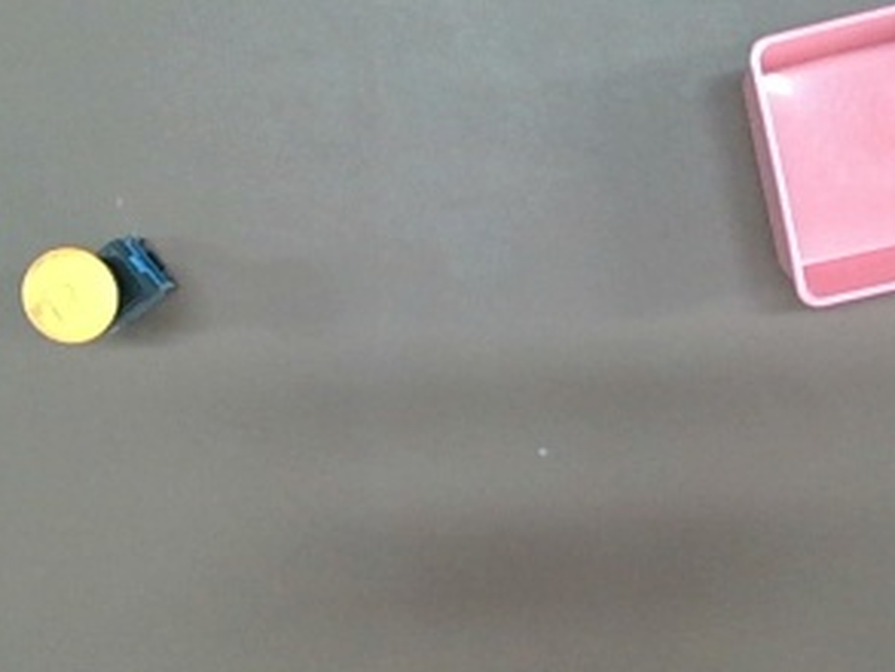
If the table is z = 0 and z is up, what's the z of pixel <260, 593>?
Roughly 0.0 centimetres

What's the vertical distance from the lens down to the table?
Roughly 54.9 centimetres

